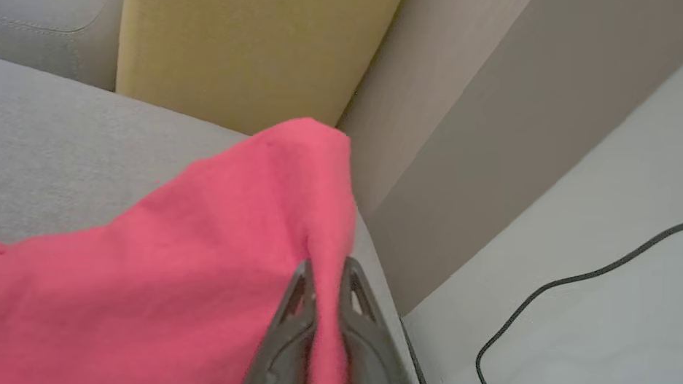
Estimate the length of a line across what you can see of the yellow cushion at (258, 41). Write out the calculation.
Physical span: about 31.6 cm
Edge pixels: (119, 41), (379, 41)
Apparent span = 379 - 119 = 260 px
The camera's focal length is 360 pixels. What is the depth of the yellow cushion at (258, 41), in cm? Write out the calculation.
Depth = focal length * physical span / apparent span = 360 * 31.6 / 260 = 43.8 cm
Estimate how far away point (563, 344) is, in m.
0.476
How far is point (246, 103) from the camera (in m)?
0.474
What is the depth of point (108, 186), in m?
0.263
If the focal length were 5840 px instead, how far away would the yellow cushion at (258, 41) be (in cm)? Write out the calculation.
Depth = focal length * physical span / apparent span = 5840 * 31.6 / 260 = 709.8 cm
